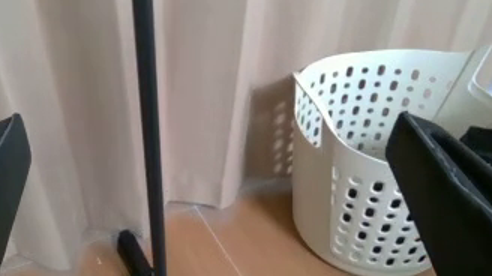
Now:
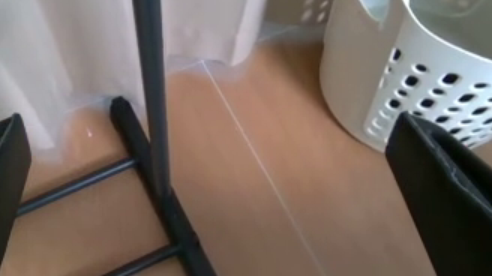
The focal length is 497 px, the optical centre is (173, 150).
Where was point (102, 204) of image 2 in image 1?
out of view
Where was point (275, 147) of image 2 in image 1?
[258, 272]
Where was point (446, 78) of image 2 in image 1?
[375, 186]
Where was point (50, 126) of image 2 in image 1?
[68, 249]
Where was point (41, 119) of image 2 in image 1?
[62, 239]
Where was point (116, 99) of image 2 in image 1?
[122, 232]
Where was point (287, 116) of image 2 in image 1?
[267, 247]
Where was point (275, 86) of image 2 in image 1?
[256, 224]
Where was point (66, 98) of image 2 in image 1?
[82, 231]
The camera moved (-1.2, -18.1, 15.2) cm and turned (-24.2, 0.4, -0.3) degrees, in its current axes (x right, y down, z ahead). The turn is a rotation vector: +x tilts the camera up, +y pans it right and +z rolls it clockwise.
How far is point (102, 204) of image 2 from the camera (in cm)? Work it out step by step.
Same point in image 1: out of view, so can't triangulate
Depth by eye ≈ 82.9 cm
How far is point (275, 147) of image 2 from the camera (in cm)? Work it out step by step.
Same point in image 1: (258, 272)
Lens distortion: small
With the camera's turn undone = (258, 272) rotated by (24.2, -0.4, 0.3) degrees = (253, 59)
Shift in y = 59 − 147 = -88 px
Pixels from centre = 59 − 150 = -91 px
Depth = (focal length × move down − pixels from centre × move ahead) ÷ shift = (497 × (-18.1) − (-91) × 15.2) ÷ (-88) = (-8995.7 − (-1383.2)) ÷ (-88) = -7612.5 ÷ (-88) = 86.5 cm
